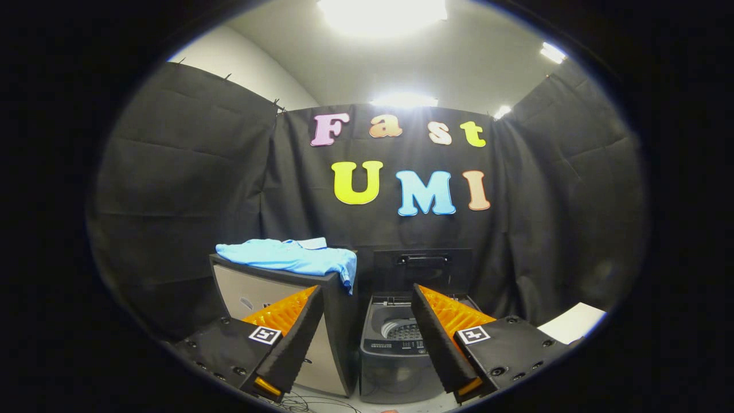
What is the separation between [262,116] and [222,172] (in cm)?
60.5

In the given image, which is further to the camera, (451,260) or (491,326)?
(451,260)

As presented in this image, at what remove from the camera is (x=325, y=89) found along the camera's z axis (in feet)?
6.282

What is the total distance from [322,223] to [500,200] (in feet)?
3.840

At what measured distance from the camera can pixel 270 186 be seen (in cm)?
106.3

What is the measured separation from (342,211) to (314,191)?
22.4 centimetres

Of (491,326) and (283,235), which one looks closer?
(491,326)

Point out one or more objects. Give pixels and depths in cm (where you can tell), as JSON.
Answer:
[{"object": "small washing machine", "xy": [395, 344], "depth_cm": 41.2}, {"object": "shirt", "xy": [292, 256], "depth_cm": 42.8}, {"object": "cabinet", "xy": [275, 298]}]

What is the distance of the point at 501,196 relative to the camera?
1.034 m

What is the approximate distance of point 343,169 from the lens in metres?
1.171

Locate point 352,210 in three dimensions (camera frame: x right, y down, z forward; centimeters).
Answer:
(-11.0, -2.9, 113.4)

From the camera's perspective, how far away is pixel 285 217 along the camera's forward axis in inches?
42.61

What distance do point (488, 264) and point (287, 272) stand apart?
45.72 inches

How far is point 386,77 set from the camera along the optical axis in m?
1.709

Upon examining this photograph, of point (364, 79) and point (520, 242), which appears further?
point (364, 79)

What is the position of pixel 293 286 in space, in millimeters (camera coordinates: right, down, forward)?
(-164, 176, 349)

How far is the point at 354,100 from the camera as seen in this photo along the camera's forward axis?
2.178m

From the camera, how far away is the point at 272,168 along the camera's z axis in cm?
107.9
